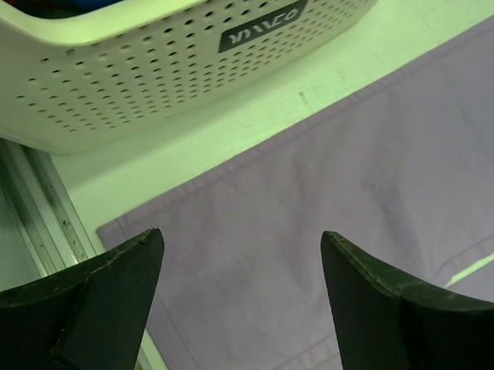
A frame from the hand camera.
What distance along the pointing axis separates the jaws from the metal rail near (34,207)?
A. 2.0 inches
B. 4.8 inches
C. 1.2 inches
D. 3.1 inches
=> D. 3.1 inches
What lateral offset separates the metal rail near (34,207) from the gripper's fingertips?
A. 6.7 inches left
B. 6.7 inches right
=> A. 6.7 inches left
